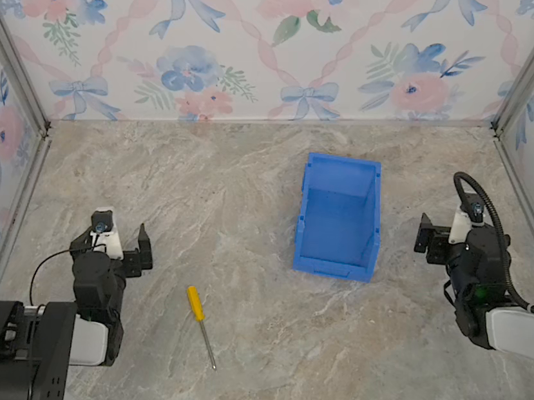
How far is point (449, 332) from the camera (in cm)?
89.3
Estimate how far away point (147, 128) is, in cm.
122.1
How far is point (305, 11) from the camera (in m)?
1.024
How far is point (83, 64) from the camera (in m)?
1.131
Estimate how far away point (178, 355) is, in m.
0.866
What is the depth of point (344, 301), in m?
0.931
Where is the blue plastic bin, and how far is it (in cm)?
(341, 206), 106.4 cm
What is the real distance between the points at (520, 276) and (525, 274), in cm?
1.4
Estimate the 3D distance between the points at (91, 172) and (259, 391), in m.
0.621
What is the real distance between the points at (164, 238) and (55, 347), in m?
0.543
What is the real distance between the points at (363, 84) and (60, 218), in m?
0.770
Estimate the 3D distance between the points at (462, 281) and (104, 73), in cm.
88.1
